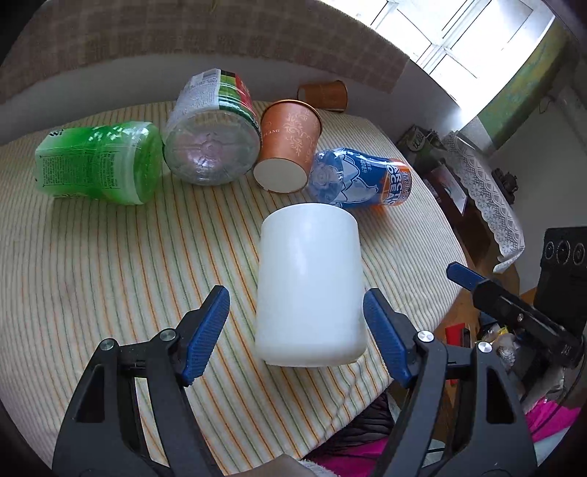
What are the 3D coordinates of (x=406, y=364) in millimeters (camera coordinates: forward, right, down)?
(62, 39, 46)

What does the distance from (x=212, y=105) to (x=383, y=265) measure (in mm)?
229

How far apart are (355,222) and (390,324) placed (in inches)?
3.15

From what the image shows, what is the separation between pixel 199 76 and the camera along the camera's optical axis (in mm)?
166

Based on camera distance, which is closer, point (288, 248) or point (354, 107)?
point (288, 248)

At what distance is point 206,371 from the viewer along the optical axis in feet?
0.403

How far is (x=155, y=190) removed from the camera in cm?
17.0

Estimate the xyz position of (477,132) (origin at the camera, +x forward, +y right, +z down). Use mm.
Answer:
(767, 913, -504)

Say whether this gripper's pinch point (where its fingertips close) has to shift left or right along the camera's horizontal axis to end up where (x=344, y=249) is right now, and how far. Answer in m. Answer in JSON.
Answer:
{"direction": "right", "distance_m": 0.029}

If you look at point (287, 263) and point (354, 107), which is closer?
point (287, 263)

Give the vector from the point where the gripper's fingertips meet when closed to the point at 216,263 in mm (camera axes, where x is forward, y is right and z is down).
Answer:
(36, -60, -12)

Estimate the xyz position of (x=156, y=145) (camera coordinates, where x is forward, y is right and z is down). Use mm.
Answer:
(135, -101, -64)

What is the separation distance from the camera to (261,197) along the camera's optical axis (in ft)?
0.705

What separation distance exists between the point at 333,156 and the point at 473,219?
1.330m

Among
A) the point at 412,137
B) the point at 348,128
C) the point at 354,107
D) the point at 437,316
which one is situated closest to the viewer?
the point at 437,316

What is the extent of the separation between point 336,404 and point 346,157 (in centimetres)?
21.9

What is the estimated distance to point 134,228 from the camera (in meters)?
0.147

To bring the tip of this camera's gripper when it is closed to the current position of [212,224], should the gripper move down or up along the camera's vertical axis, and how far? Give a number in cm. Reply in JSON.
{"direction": "up", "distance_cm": 4.2}

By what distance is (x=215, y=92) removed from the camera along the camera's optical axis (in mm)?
140

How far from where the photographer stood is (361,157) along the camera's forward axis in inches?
8.31

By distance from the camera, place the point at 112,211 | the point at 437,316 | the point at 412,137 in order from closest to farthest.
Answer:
1. the point at 112,211
2. the point at 437,316
3. the point at 412,137

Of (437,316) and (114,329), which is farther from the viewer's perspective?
(437,316)

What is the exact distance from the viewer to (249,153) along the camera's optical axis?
6.82 inches

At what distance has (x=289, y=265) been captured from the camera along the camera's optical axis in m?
0.122

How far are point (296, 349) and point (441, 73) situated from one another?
224.3 cm

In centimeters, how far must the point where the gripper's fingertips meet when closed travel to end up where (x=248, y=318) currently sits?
5.0

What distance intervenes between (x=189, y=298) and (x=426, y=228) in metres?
0.352
